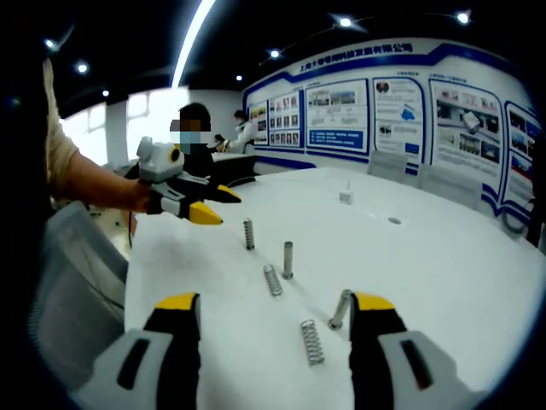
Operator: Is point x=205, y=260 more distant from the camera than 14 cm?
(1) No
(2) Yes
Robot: (2) Yes
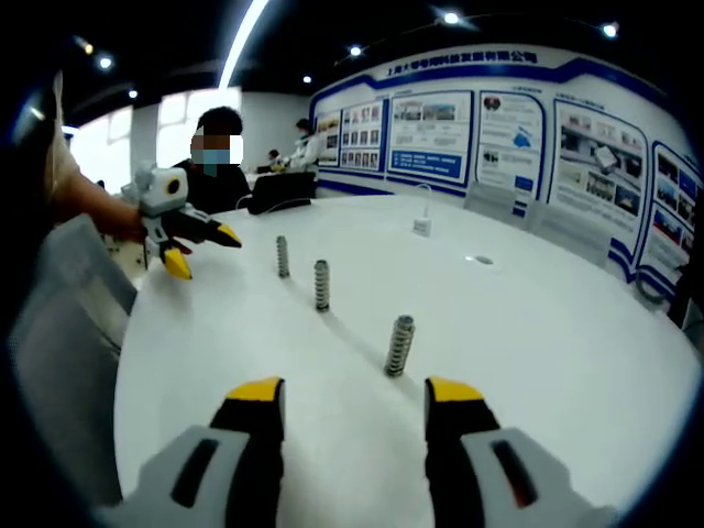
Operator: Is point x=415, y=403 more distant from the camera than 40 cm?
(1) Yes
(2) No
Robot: (2) No
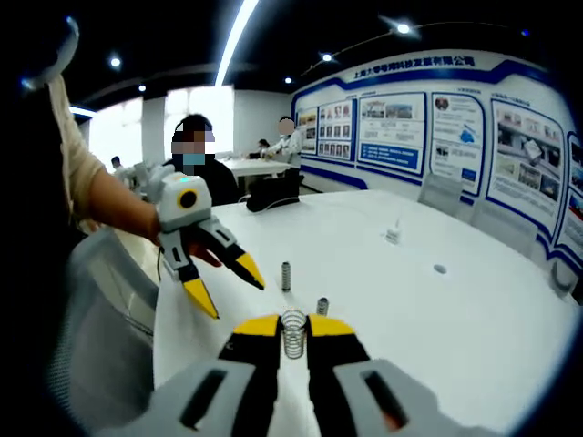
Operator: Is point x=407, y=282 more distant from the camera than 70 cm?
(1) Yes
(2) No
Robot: (2) No
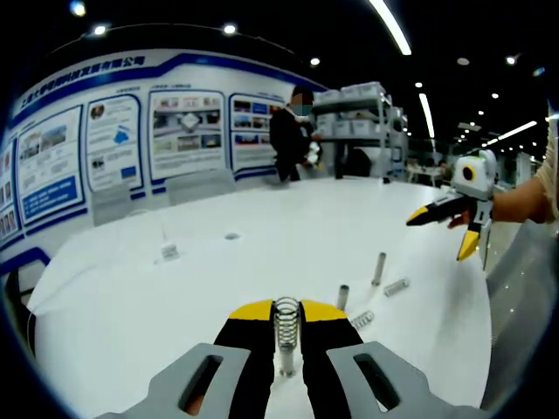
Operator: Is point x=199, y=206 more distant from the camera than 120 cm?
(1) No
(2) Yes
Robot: (1) No
